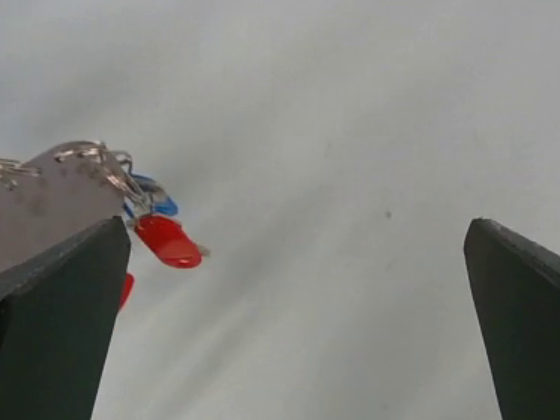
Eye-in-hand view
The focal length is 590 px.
How far away from the viewer does the point at (6, 321) sit?
A) 3.6 in
B) 7.8 in
A)
Tell me the distance from the viewpoint to the point at (406, 318).
A) 15.5 in
B) 7.1 in
A)
Give the depth of the point at (400, 351) relative to the camera.
A) 15.3 in
B) 7.5 in
A)
Measure the point at (400, 351) to the point at (406, 318), straight line.
0.9 in
Say the depth of the point at (99, 419).
A) 7.7 in
B) 16.1 in
B)
Is the point at (290, 356) more distant from the camera than 20 in?
A) No
B) Yes
A)
What depth would a depth sensor at the camera report for the point at (418, 249)?
A) 34.4 in
B) 16.1 in
B)
Depth estimate for the point at (301, 302), please.
A) 16.2 in
B) 10.1 in
A)
